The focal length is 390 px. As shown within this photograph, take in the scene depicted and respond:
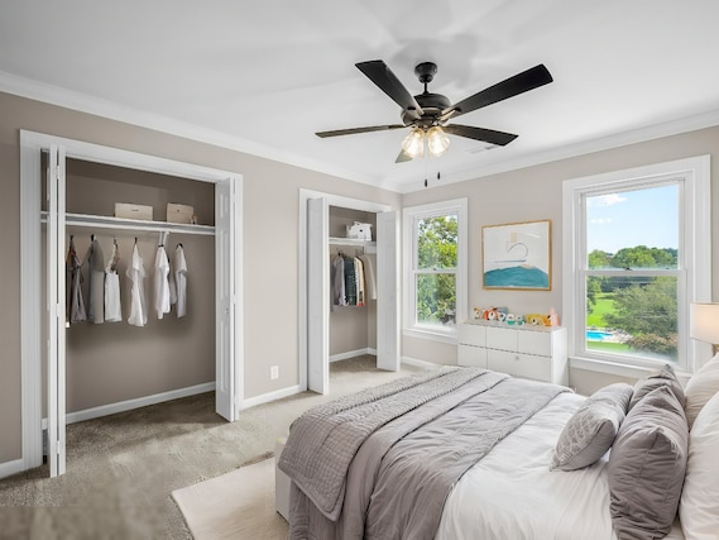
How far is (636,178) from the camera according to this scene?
3380 millimetres

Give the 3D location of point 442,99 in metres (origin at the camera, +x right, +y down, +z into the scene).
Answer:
(0.49, -1.00, 2.27)

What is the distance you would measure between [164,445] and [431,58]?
3290 mm

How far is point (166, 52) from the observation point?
2.27 metres

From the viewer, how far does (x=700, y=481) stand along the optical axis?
1.20 metres

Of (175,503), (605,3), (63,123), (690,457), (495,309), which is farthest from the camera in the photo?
(495,309)

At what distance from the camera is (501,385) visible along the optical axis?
2551mm

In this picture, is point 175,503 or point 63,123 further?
point 63,123

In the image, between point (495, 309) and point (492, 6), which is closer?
point (492, 6)

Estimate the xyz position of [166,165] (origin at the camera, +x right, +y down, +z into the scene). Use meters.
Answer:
(-1.60, -0.87, 3.24)

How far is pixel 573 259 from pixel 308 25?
3147 millimetres

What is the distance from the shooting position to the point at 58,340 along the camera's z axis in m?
2.50

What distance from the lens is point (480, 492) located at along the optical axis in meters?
1.43

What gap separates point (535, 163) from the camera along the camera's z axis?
4.01 metres

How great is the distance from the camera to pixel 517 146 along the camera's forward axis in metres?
3.73

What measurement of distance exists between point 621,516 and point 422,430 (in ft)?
2.68

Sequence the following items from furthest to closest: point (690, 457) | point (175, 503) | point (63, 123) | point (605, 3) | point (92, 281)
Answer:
point (92, 281) > point (63, 123) > point (175, 503) > point (605, 3) > point (690, 457)

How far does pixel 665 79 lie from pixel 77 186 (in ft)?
15.0

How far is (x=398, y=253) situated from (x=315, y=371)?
190cm

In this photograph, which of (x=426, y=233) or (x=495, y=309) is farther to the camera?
(x=426, y=233)

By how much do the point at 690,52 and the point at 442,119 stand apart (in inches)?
57.1

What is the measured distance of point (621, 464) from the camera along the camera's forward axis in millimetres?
1297

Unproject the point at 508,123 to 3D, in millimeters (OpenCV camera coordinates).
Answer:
(1244, -1221, 3196)
